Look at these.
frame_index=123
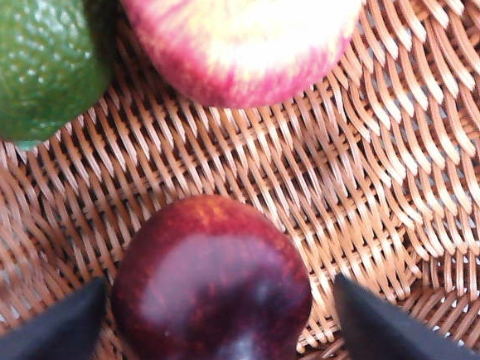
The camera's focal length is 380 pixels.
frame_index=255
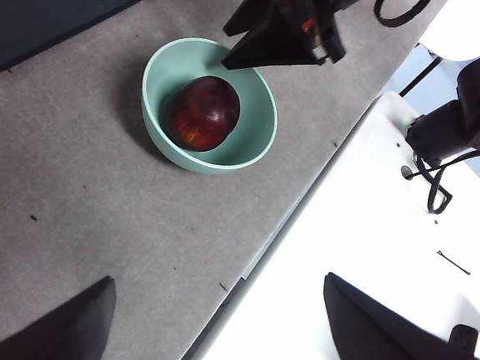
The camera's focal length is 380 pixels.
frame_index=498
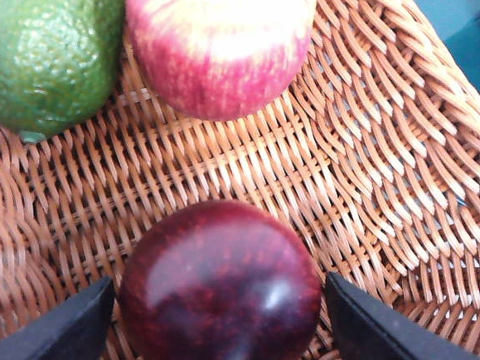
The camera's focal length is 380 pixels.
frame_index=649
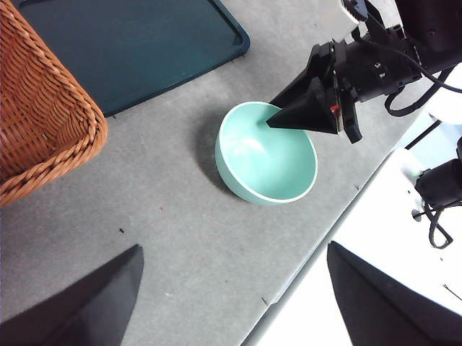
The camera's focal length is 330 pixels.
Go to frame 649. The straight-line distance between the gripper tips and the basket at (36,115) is twenty-six centimetres.
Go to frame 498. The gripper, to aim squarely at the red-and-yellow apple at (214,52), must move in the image up.
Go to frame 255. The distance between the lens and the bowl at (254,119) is thirty-five centimetres.
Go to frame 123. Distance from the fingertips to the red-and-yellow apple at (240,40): seven centimetres.
